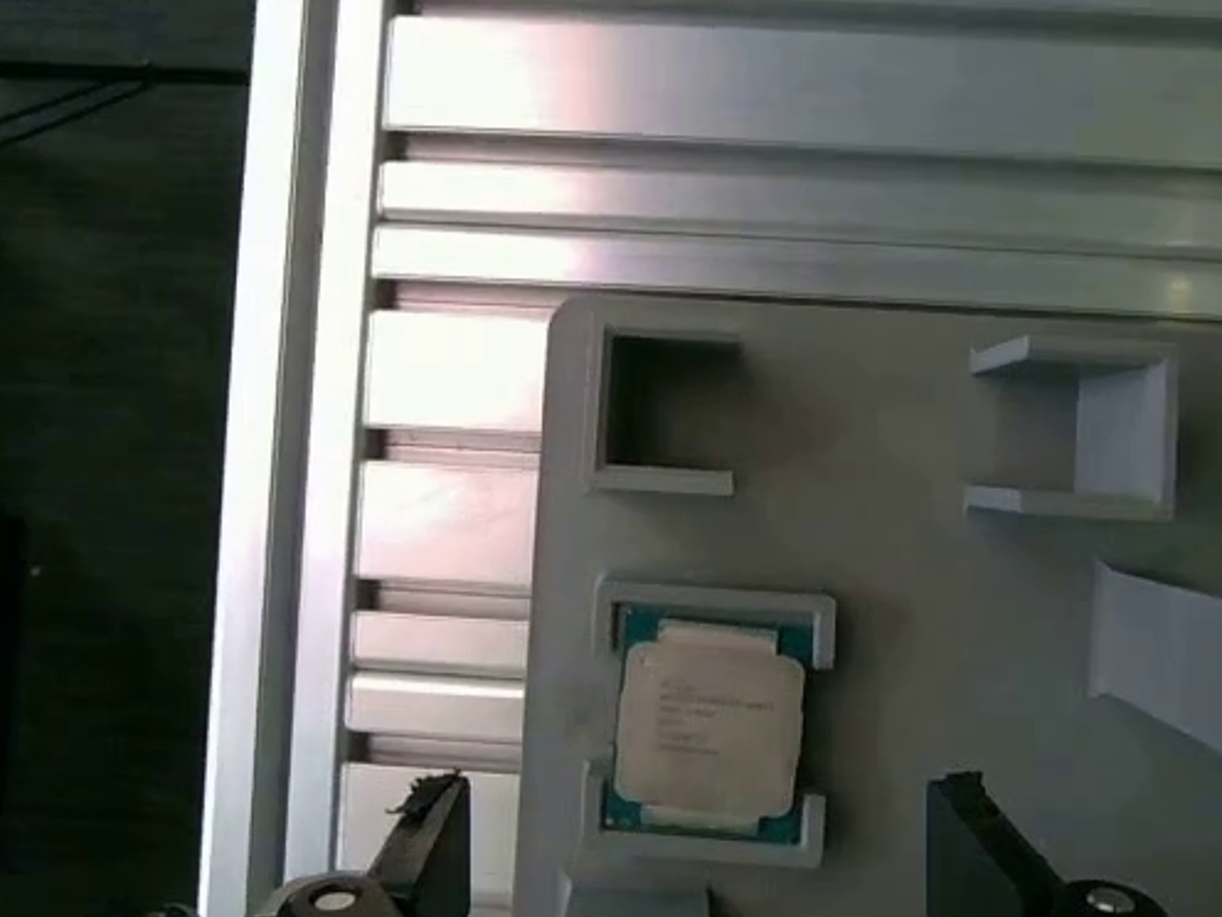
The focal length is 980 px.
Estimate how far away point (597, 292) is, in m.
0.26
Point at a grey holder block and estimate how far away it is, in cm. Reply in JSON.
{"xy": [1080, 432], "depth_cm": 24.5}
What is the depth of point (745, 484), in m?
0.25
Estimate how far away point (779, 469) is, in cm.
24.9
